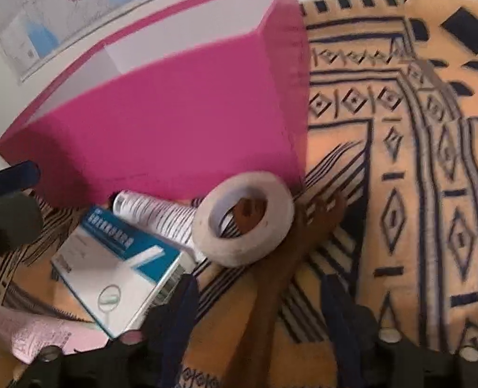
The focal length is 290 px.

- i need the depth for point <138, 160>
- 19.1 centimetres.
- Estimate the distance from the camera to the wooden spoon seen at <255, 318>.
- About 12.6 centimetres.
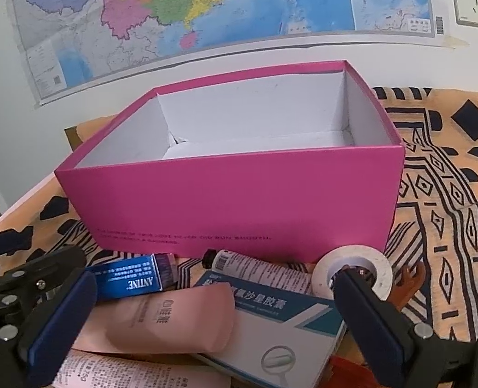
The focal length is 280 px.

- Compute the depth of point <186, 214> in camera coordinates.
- Around 21.9 centimetres.
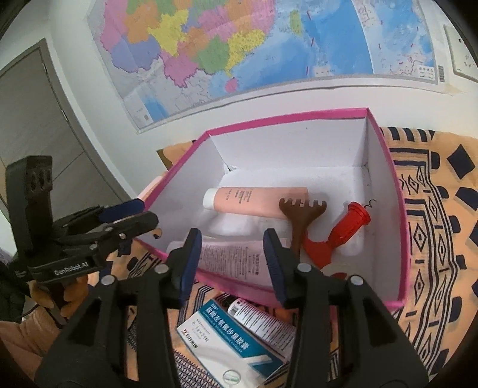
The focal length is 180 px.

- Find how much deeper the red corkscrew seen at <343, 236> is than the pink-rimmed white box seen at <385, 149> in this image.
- 4.7 centimetres farther.
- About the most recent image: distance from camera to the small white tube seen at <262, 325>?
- Depth: 14.5 centimetres.
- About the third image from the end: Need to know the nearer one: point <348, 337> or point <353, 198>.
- point <348, 337>
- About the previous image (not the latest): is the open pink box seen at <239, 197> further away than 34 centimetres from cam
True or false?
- false
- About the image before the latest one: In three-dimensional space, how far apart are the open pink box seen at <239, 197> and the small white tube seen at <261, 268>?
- roughly 5.9 centimetres
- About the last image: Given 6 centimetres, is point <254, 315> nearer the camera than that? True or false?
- false
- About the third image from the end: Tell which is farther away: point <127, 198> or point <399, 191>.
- Point <127, 198> is the more distant one.
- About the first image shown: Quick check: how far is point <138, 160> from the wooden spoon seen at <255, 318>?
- ~12.9 centimetres
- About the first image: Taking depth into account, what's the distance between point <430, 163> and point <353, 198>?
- Approximately 6.1 centimetres.
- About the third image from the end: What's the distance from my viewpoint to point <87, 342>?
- It's 14.3 centimetres away.
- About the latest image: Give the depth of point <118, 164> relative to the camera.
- It's about 114.3 centimetres away.
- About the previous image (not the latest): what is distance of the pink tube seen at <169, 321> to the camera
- 16.0 centimetres, roughly.
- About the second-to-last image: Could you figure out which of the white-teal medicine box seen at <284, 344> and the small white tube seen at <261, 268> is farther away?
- The small white tube is farther.
